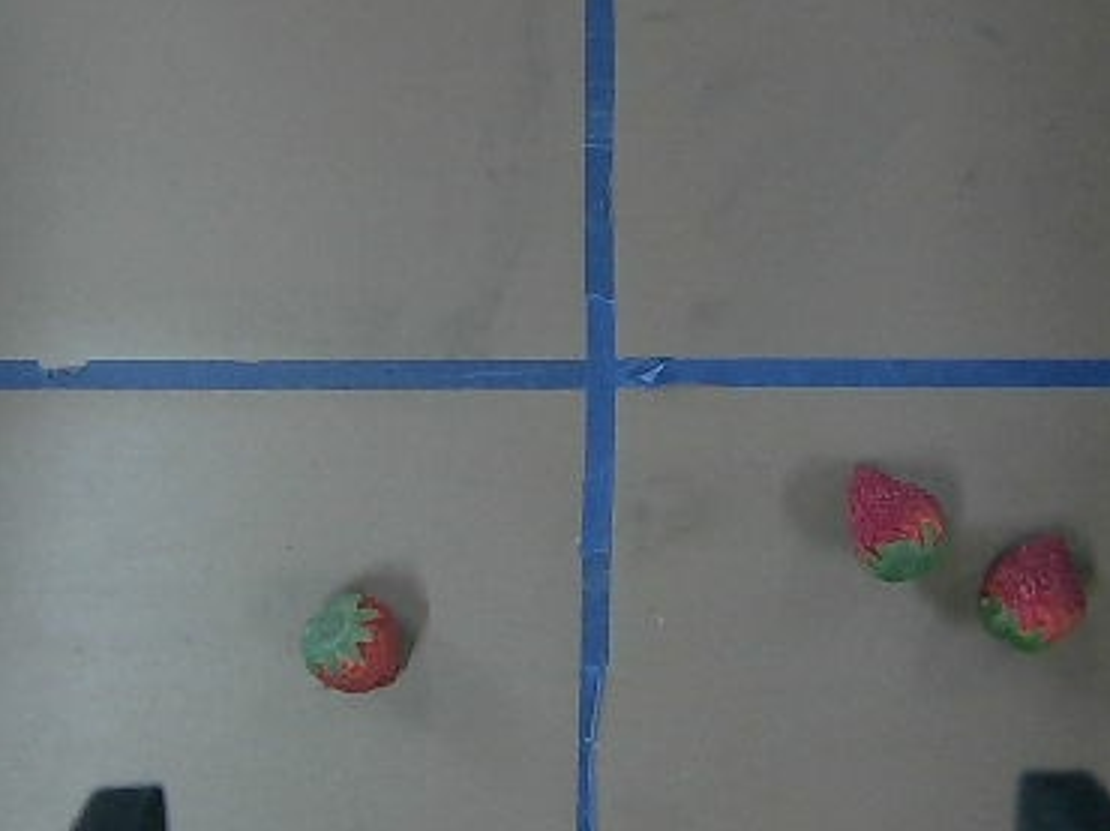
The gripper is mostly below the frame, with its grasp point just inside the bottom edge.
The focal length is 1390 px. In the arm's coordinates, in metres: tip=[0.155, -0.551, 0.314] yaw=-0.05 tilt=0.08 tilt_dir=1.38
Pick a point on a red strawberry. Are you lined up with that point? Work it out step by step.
Red strawberry: pixel (898, 517)
Where the gripper would land: (515, 460)
Offset right in the picture ≈ 0.121 m
Offset up in the picture ≈ -0.017 m
Picture right, in the arm's axes = (cos(yaw), sin(yaw)) = (cos(-0.05), sin(-0.05)) = (0.999, -0.050)
Picture up, in the arm's axes = (-sin(yaw), cos(yaw)) = (0.050, 0.999)
Move = offset right × picture right + offset up × picture up = 0.121 × (0.999, -0.050) + (-0.017) × (0.050, 0.999) = (0.120, -0.023) m
Target = tip + move = (0.155, -0.551) + (0.120, -0.023) = (0.275, -0.574) m
Length of the move = √(0.120² + (-0.023)²) = 0.122 m
Lined up (within 0.02 m)? 0.122 ≥ 0.02, so no
